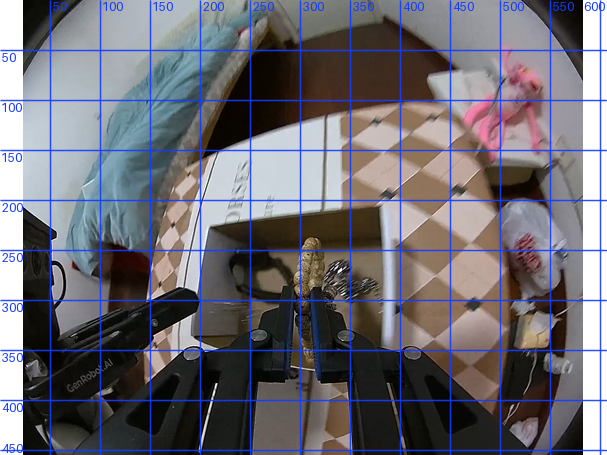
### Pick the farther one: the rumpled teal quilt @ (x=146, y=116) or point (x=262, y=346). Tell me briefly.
I think the rumpled teal quilt @ (x=146, y=116).

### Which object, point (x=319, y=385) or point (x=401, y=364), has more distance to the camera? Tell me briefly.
The more distant is point (x=319, y=385).

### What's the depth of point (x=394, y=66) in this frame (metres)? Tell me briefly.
It's about 0.89 meters away.

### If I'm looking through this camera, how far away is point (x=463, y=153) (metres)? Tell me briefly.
Roughly 0.19 meters.

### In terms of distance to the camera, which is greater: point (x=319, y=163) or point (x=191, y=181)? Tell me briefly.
It would be point (x=191, y=181).

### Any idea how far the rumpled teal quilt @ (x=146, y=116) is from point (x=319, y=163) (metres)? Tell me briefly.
Roughly 0.64 meters.

